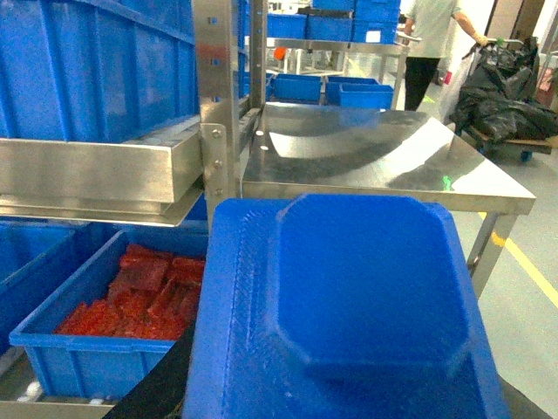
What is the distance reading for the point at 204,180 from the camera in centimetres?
57.2

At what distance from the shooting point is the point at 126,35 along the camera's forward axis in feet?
1.514

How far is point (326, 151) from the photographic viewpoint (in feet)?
2.704

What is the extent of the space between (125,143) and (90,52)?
0.108 meters

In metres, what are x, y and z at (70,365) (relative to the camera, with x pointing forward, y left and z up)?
(0.681, 0.423, -0.287)

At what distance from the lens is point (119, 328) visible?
0.796 metres

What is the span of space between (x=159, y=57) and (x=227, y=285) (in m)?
0.621

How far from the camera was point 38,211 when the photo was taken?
0.439 metres

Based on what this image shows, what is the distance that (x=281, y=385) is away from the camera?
61mm

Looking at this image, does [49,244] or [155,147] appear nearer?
[155,147]

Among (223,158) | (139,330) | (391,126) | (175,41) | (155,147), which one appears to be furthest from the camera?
(391,126)

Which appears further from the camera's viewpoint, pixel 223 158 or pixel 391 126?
pixel 391 126

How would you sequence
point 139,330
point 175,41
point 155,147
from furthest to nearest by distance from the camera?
point 139,330 > point 175,41 > point 155,147

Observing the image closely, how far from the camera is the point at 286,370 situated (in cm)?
6.1

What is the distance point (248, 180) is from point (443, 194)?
1.223 feet

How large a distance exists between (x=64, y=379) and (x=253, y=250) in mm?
824

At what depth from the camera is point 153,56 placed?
555 mm

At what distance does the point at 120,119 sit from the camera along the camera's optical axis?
465mm

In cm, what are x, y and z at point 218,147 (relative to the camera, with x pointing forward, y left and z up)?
(54.3, 10.6, 11.0)

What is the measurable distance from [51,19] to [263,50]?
2.511ft

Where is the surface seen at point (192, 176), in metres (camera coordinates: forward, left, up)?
(0.504, 0.136, 0.060)

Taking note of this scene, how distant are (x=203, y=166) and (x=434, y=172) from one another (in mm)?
486

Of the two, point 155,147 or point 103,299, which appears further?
point 103,299
